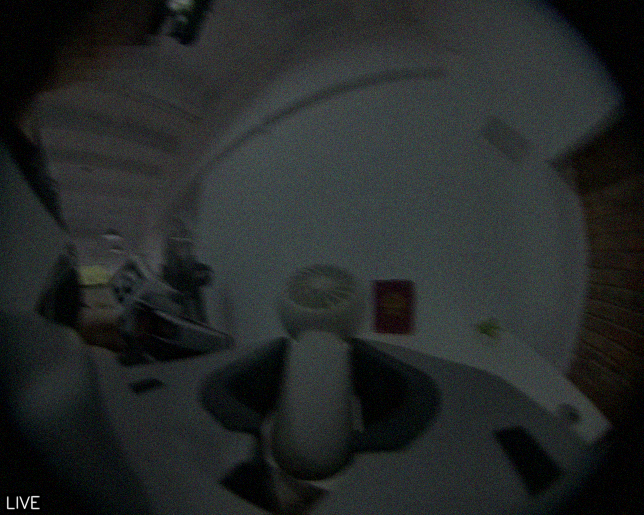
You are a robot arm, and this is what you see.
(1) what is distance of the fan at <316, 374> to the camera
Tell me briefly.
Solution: The depth is 7.2 centimeters.
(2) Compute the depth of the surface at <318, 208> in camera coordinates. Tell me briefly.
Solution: Its depth is about 72.3 centimeters.
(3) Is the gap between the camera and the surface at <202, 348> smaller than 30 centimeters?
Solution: yes
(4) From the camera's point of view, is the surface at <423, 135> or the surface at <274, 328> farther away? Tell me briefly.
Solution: The more distant is the surface at <274, 328>.
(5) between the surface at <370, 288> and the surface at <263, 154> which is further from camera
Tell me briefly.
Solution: The surface at <263, 154>, it's more distant.
